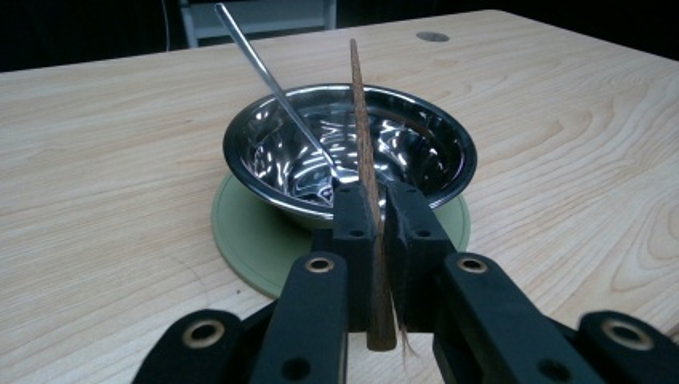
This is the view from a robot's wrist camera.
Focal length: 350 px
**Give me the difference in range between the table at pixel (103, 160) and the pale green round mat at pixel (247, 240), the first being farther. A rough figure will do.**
Around 54 mm, I think.

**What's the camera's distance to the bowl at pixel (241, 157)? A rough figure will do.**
Maybe 176 mm.

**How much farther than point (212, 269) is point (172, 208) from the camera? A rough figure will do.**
32 mm more distance.

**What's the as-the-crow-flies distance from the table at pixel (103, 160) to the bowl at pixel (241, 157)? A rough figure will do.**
The distance is about 141 mm.

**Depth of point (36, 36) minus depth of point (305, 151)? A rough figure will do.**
Point (36, 36) is farther by 1146 mm.

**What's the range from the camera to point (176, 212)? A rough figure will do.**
Close to 214 mm.

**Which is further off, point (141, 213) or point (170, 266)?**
Farther: point (141, 213)

